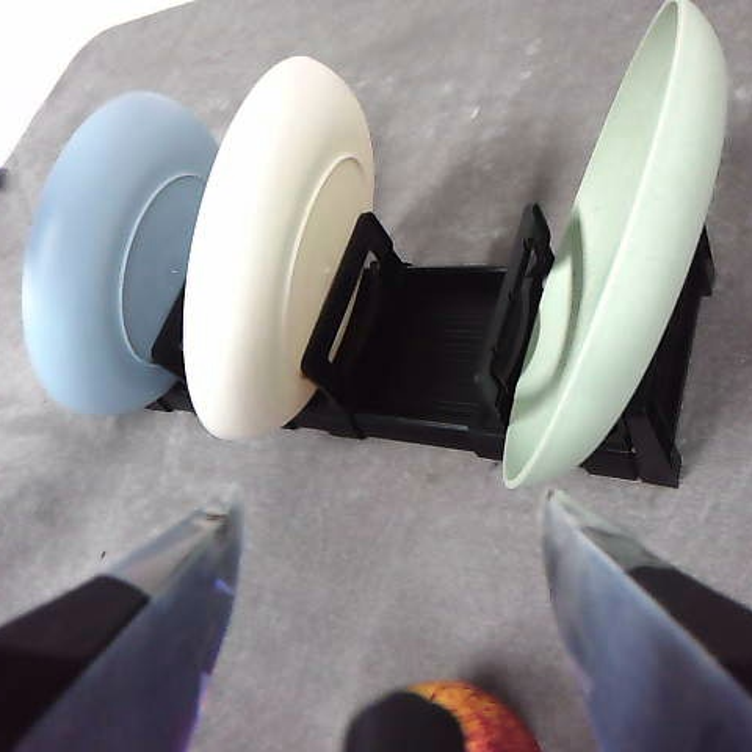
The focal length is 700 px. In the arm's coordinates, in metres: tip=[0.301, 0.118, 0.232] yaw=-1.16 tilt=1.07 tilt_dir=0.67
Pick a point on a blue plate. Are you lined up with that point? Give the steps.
Blue plate: at (105, 259)
Going straight down, the gripper lands at: (609, 725)
Offset right in the picture: about -0.199 m
Offset up in the picture: about 0.212 m
Picture right, in the arm's axes = (cos(yaw), sin(yaw)) = (cos(-1.16), sin(-1.16)) = (0.399, -0.917)
Picture up, in the arm's axes = (-sin(yaw), cos(yaw)) = (0.917, 0.399)
Move = offset right * picture right + offset up * picture up = -0.199 * (0.399, -0.917) + 0.212 * (0.917, 0.399) = (0.115, 0.267) m
New position = tip + move = (0.301, 0.118) + (0.115, 0.267) = (0.416, 0.385) m
Distance to move = sqrt(0.115^2 + 0.267^2) = 0.291 m
Lined up (within 0.02 m)? 0.291 >= 0.02, so no
